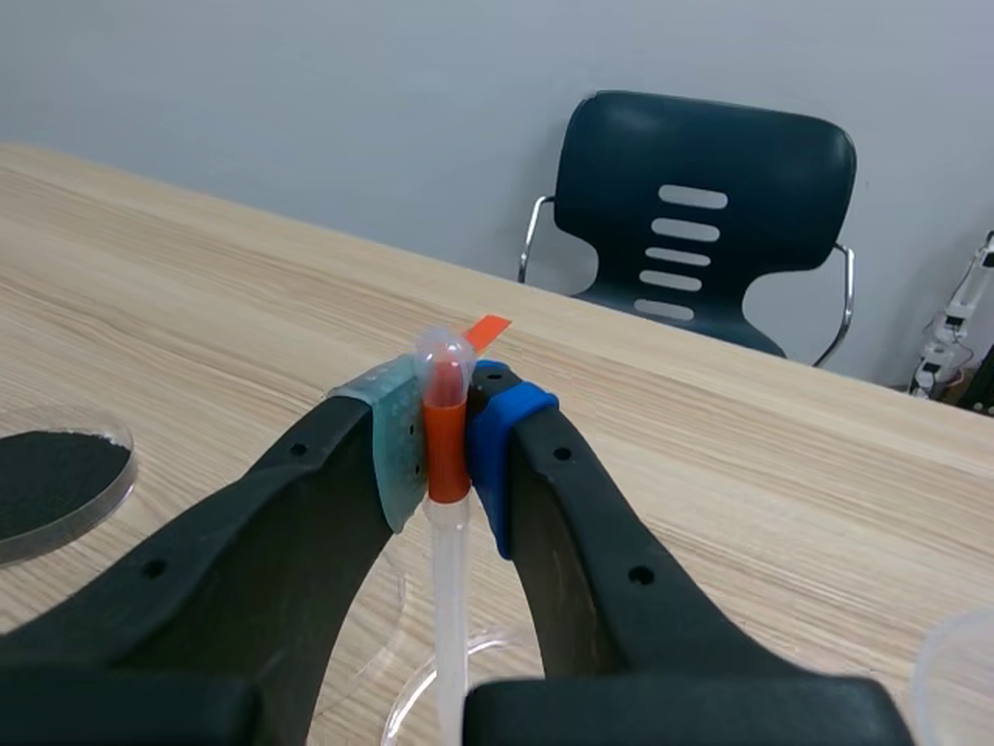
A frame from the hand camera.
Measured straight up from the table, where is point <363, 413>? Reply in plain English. It's 5.7 inches up.
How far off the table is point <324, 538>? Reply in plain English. It's 5.3 inches up.
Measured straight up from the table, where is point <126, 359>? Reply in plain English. Its height is 0.0 inches.
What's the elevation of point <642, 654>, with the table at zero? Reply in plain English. Its height is 6.0 inches.
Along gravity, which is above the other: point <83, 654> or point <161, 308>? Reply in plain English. It's point <83, 654>.
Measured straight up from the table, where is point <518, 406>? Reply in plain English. It's 5.8 inches up.
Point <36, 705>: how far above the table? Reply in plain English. Its height is 6.1 inches.
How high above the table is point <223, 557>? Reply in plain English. It's 5.8 inches up.
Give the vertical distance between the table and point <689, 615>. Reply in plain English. Its height is 6.0 inches.
